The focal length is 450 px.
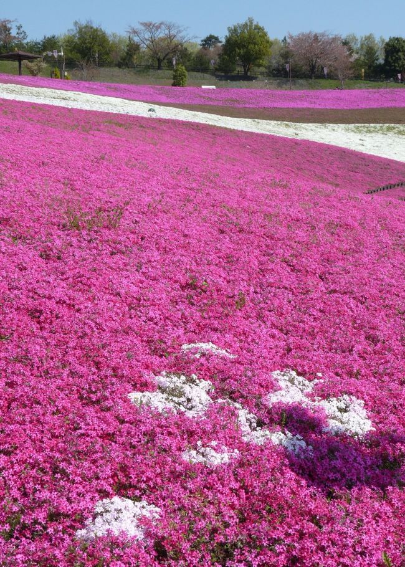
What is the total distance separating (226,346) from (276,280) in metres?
3.41

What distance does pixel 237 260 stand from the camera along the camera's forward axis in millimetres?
11867

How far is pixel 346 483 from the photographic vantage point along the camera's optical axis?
584 cm

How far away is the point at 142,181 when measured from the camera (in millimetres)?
15906

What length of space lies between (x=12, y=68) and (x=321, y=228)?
72.8 m

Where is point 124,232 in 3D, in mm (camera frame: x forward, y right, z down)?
(11711, -2031, -1346)

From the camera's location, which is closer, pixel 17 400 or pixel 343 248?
pixel 17 400

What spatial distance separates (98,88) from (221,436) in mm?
50880

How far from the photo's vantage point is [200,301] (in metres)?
9.79

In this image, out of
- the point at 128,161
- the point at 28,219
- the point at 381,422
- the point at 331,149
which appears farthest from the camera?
the point at 331,149

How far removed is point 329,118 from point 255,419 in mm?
48216

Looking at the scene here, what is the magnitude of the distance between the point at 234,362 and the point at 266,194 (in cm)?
1096

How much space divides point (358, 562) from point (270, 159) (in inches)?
970

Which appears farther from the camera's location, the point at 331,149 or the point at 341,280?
the point at 331,149

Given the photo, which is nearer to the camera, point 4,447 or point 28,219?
point 4,447

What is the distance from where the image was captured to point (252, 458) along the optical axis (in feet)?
19.5

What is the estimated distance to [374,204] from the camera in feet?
62.8

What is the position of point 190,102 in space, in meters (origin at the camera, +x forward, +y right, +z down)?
(50.69, -1.38, -20.52)

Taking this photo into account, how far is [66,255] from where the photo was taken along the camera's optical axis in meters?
10.2

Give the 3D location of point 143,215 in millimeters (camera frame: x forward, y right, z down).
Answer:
(12859, -1693, -1944)

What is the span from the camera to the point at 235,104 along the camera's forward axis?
52.2 m

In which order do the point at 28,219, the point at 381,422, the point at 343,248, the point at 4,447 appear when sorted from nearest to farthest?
the point at 4,447 < the point at 381,422 < the point at 28,219 < the point at 343,248

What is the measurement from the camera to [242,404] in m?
7.00
